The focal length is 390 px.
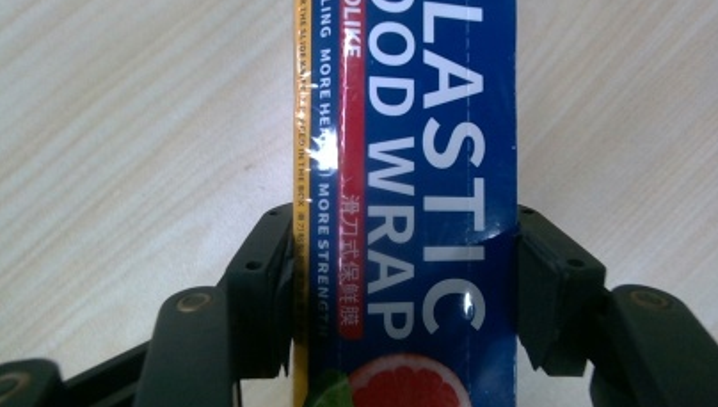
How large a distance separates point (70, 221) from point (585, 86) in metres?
0.19

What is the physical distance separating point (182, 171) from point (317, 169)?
0.08m

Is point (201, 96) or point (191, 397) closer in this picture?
point (191, 397)

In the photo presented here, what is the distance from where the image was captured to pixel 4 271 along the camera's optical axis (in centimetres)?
13.1

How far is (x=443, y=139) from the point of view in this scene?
0.232ft

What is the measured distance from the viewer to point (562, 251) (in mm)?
71

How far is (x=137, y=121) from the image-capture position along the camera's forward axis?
0.437 ft

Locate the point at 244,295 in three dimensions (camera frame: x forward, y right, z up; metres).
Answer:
(0.069, -0.020, -0.016)

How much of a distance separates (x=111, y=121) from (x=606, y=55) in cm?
17.8

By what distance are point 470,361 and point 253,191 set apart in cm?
9.1

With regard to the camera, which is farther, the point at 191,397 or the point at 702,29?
the point at 702,29

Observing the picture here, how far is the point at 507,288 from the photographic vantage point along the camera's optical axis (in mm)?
74

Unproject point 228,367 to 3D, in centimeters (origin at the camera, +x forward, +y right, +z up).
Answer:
(5.2, -1.8, -2.2)

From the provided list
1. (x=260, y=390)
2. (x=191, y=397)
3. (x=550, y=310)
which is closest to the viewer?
(x=191, y=397)

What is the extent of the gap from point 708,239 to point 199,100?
0.623ft

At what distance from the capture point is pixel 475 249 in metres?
0.07

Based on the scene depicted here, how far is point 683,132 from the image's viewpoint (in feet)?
0.46

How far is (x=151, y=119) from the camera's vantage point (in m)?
0.13

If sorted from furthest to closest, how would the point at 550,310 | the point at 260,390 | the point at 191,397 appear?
the point at 260,390
the point at 550,310
the point at 191,397

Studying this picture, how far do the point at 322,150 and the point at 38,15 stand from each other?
13.3 centimetres

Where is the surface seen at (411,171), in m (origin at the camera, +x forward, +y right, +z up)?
(0.070, 0.009, 0.006)

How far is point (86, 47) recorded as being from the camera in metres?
0.13
